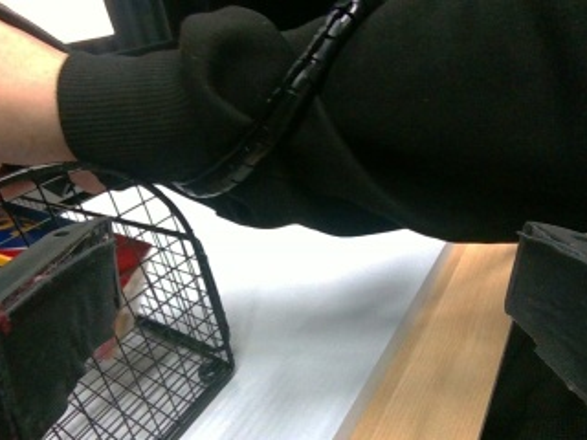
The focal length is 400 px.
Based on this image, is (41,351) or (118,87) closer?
(41,351)

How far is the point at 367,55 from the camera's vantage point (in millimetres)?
152

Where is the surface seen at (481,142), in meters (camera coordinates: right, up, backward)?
(0.067, 0.028, -0.146)

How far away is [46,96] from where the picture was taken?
151 millimetres

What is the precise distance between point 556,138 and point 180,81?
0.440ft

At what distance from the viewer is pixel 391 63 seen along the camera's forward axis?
148 mm

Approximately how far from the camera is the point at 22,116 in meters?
0.15

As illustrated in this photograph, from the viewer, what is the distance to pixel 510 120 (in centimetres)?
14.0

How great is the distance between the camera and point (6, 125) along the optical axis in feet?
0.51

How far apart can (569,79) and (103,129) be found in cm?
16.3

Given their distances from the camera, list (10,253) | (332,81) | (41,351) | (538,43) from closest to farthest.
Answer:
(41,351) → (538,43) → (332,81) → (10,253)

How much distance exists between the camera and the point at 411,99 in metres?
0.15

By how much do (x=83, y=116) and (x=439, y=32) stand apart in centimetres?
13.5

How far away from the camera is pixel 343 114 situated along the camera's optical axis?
0.16m

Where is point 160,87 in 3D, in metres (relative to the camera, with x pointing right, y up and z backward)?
(-0.051, 0.051, -0.150)
